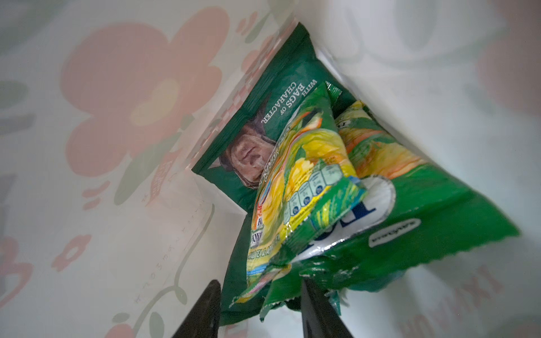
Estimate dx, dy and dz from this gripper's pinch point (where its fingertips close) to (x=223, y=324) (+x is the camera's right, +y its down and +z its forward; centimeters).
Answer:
(-2.9, 5.6, 5.6)

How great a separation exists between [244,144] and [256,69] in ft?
0.243

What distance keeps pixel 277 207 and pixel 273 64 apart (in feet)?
0.436

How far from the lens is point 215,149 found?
0.763 ft

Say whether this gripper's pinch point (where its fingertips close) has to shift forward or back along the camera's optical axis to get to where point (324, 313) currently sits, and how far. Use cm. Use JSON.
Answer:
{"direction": "back", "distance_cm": 2.6}

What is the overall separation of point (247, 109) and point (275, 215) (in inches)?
4.84

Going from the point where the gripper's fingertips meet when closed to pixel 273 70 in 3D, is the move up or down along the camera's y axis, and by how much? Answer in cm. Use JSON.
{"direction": "up", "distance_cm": 15.1}

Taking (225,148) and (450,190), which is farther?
(225,148)

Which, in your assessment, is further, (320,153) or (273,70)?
(273,70)

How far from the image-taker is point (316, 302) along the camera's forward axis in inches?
2.93

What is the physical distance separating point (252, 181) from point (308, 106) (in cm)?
11.4

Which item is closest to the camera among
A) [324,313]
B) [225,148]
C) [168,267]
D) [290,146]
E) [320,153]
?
[324,313]

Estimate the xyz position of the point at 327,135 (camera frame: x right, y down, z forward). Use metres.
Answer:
(0.042, -0.027, 0.119)

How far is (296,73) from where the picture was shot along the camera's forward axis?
17.7 cm

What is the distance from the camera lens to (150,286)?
0.531ft

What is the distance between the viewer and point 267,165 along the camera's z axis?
0.675 ft

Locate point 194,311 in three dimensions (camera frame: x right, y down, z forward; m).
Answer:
(-0.025, 0.046, 0.072)

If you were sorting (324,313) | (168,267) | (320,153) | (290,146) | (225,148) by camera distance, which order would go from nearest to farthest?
(324,313) < (320,153) < (290,146) < (168,267) < (225,148)

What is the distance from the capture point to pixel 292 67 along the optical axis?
17.7 cm

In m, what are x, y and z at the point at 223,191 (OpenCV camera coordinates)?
(-0.051, 0.013, 0.257)

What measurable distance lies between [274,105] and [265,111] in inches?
0.45

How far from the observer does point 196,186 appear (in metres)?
0.250

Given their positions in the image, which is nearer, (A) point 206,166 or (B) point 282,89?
(B) point 282,89

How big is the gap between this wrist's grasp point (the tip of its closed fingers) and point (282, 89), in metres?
0.164

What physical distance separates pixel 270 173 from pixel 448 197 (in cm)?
11.4

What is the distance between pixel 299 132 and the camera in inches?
5.40

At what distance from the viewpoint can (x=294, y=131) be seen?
0.145 meters
